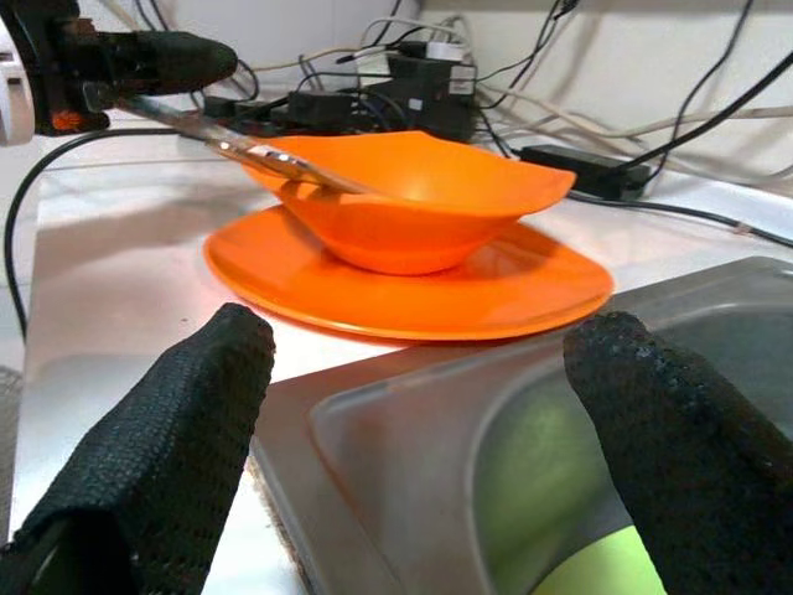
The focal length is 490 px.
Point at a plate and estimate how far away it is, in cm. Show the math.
Location: (524, 284)
Endpoints: (208, 262), (611, 292)
Apparent size = sqrt((611 - 208)**2 + (292 - 262)**2) = 404 px
Actual size ~ 22.0 cm
Distance from the camera = focal length * actual size / apparent size = 490 * 22.0 / 404 = 26.7 cm
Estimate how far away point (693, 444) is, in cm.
6.8
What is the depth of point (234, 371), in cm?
8.0
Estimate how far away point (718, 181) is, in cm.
48.0
